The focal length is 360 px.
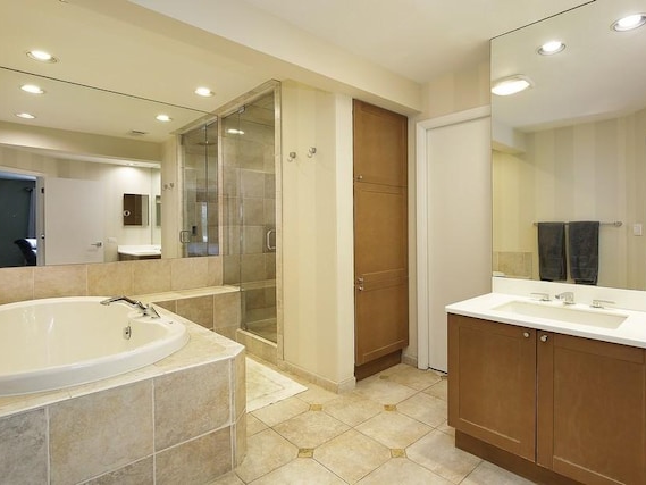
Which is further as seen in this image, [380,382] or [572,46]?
[380,382]

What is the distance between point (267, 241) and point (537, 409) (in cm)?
267

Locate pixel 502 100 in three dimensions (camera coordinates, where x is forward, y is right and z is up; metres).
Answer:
(2.42, 1.21, 0.96)

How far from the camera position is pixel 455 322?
2.00 meters

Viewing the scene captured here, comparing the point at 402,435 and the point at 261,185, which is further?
the point at 261,185

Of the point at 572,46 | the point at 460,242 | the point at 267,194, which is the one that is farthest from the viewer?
the point at 267,194

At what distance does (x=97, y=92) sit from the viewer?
127 inches

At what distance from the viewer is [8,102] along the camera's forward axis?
2908 millimetres

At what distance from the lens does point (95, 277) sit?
10.6 feet

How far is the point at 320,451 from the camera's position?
2077 mm

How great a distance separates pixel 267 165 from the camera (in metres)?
3.63

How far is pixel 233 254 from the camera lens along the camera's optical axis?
402 cm

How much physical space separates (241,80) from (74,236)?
1.95 m

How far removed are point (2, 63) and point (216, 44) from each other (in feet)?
6.36

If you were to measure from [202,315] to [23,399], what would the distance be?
2120 millimetres

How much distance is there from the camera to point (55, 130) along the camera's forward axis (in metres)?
3.12

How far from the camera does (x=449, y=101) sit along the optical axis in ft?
9.59

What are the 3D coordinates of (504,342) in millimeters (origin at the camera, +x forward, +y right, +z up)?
(1803, 914, -502)

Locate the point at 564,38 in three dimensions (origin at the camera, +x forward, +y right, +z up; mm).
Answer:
(2068, 1402, 1183)

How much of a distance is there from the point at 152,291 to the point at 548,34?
372cm

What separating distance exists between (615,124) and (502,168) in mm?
661

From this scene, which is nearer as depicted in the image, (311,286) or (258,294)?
(311,286)

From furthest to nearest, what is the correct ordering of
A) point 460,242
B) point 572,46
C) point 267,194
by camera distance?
point 267,194, point 460,242, point 572,46
